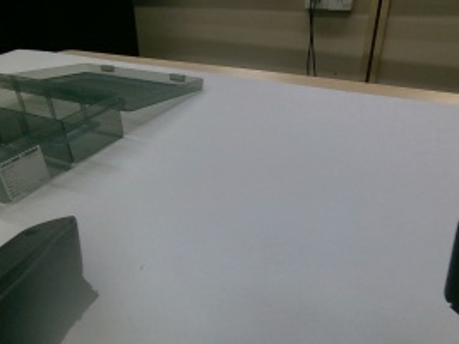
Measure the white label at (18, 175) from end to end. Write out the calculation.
Real size: about 3.1 cm
Opposite edges: (4, 182), (44, 164)
Size in the image = sqrt((44 - 4)^2 + (182 - 164)^2) = 44 px
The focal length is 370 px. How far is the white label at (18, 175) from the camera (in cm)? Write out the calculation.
Distance = focal length * real size / size in the image = 370 * 3.1 / 44 = 26.1 cm
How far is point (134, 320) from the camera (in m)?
0.180
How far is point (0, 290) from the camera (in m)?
0.061
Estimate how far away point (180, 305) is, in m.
0.186
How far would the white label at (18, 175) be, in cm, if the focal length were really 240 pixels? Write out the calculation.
Distance = focal length * real size / size in the image = 240 * 3.1 / 44 = 16.9 cm
